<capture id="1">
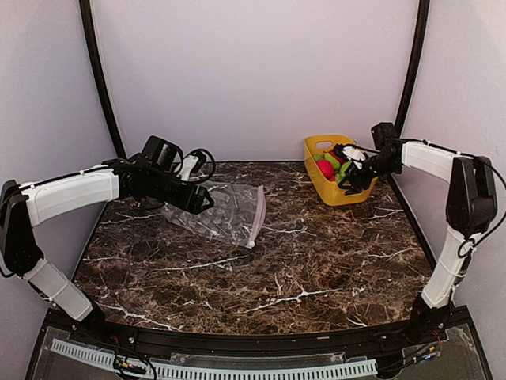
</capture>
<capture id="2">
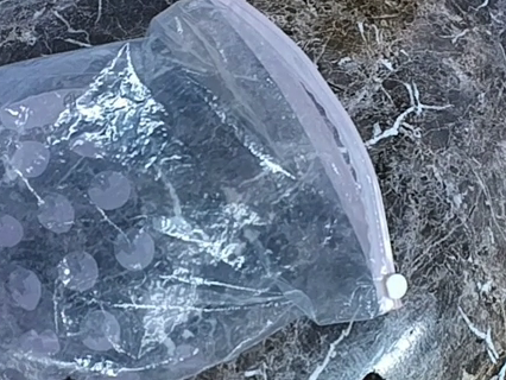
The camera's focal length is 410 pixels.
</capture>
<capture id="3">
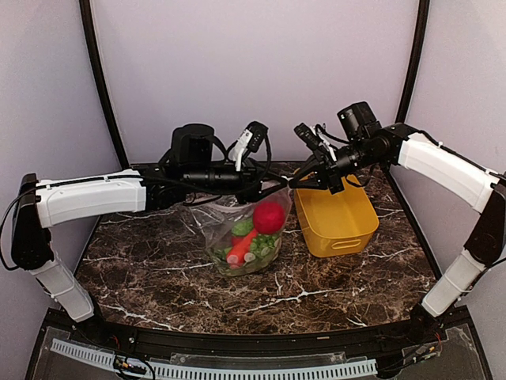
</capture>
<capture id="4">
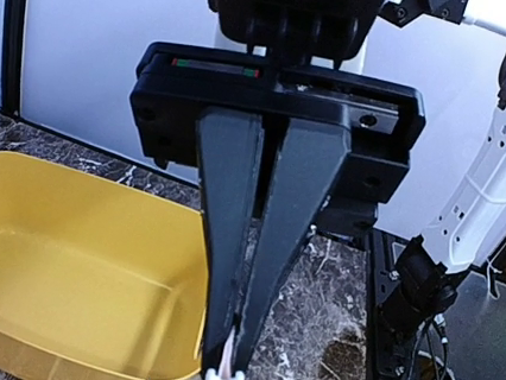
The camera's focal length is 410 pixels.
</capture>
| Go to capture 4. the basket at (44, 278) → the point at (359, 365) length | 39.9 centimeters |
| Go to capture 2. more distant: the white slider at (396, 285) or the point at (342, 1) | the point at (342, 1) |
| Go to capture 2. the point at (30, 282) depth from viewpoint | 22.6 centimeters |
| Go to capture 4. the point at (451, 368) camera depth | 50.8 centimeters |
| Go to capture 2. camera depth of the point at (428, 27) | 38.8 centimeters |
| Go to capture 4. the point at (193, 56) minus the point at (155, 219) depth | -30.2 centimeters |
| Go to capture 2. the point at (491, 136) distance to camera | 36.4 centimeters |
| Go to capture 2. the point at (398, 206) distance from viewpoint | 30.9 centimeters |
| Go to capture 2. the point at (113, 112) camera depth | 27.2 centimeters |
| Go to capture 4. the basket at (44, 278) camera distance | 42.0 centimeters |
